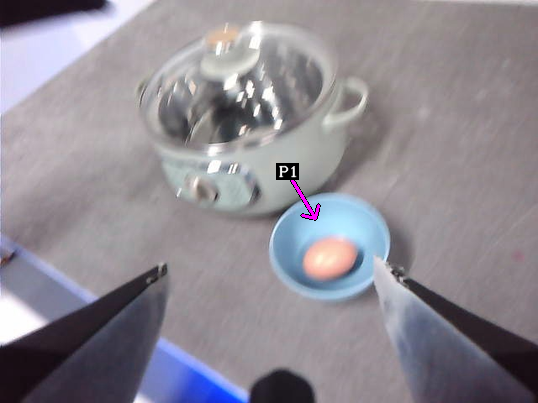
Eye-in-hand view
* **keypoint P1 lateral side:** right
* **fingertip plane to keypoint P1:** 276 mm
